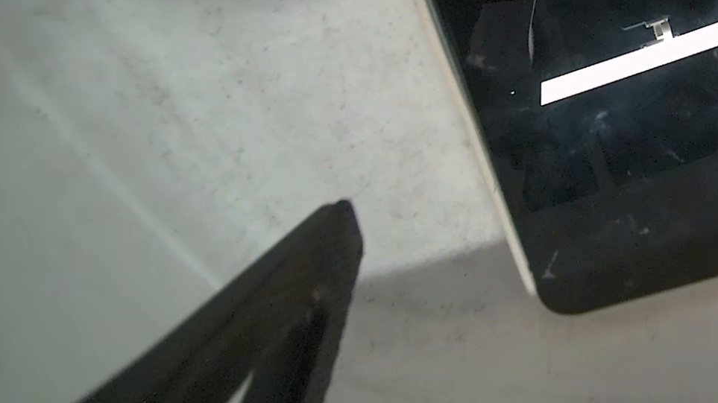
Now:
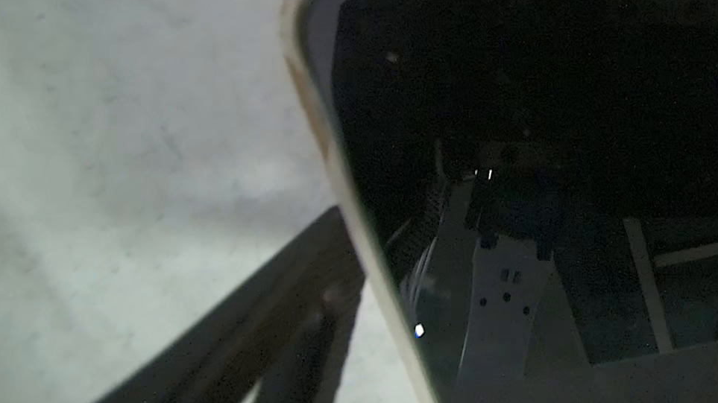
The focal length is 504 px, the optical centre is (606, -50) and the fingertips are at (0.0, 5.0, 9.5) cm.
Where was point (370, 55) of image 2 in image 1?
out of view
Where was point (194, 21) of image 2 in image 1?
out of view
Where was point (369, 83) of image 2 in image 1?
out of view
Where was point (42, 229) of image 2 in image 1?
[170, 67]
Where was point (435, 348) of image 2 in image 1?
[484, 111]
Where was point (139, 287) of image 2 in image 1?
[247, 109]
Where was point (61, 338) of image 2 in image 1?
[187, 154]
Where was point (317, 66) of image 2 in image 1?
out of view
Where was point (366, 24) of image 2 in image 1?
out of view
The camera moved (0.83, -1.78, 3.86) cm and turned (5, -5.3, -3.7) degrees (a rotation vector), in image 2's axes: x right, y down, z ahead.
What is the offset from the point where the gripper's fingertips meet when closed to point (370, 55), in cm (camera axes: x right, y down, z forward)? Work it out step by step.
In image 1: out of view, so can't triangulate
Estimated depth ≈ 7.8 cm
Right of the camera = (x - centre x) * depth / focal length = (370 - 606) * 7.8 / 504 = -3.7 cm
Down from the camera = (y - centre y) * depth / focal length = (55 - (-50)) * 7.8 / 504 = 1.6 cm
Offset = (right, down, depth) - fingertips = (-3.7, 1.6, 7.8) - (0.0, 5.0, 9.5) = (-3.7, -3.4, -1.7) cm
Is that point where the fingertips would close? no
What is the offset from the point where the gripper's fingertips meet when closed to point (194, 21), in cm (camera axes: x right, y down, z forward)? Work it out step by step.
In image 1: out of view, so can't triangulate
Estimated depth ≈ 8.3 cm
Right of the camera = (x - centre x) * depth / focal length = (194 - 606) * 8.3 / 504 = -6.8 cm
Down from the camera = (y - centre y) * depth / focal length = (21 - (-50)) * 8.3 / 504 = 1.2 cm
Offset = (right, down, depth) - fingertips = (-6.8, 1.2, 8.3) - (0.0, 5.0, 9.5) = (-6.8, -3.8, -1.2) cm
Is that point where the fingertips would close? no
